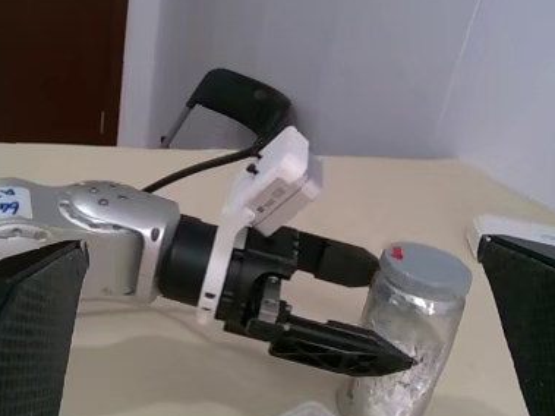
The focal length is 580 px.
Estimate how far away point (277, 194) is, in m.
0.287
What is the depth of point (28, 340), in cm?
7.5
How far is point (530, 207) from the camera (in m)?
0.818
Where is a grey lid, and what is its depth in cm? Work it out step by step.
Pixel: (423, 270)
Endpoints: (382, 258), (470, 284)
Size in the image = sqrt((470 - 382)^2 + (284 - 258)^2) = 92 px
Physical size: about 4.9 cm
Depth = focal length * physical size / size in the image = 580 * 4.9 / 92 = 30.9 cm
